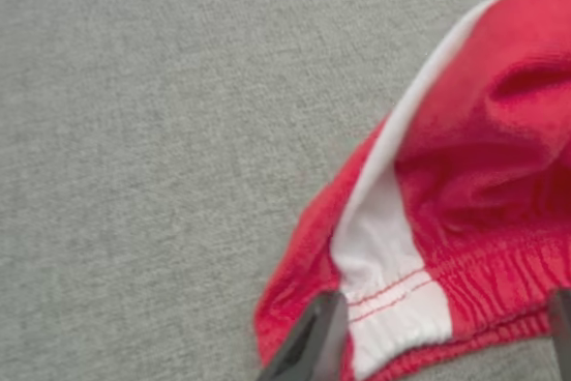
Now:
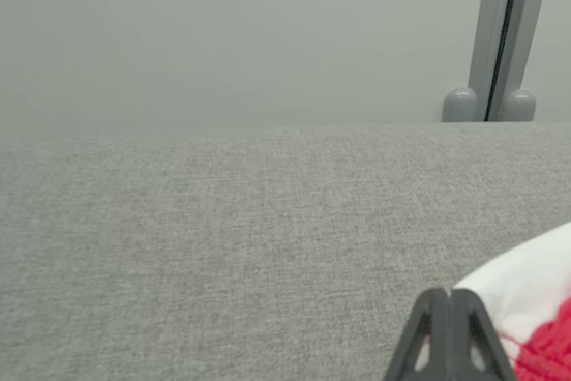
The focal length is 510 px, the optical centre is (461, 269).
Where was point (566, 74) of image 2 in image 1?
out of view
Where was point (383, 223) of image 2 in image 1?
out of view
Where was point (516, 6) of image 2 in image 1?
out of view
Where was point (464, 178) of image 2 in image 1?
out of view
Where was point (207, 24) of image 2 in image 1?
out of view
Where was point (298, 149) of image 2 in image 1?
out of view
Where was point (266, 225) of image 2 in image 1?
out of view
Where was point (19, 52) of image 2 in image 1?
out of view
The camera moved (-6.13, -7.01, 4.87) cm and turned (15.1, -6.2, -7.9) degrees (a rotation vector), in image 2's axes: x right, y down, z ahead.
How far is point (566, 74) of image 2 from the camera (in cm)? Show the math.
In image 1: out of view, so can't triangulate
Estimated depth ≈ 59.7 cm
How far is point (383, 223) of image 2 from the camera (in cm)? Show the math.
In image 1: out of view, so can't triangulate
Estimated depth ≈ 18.6 cm
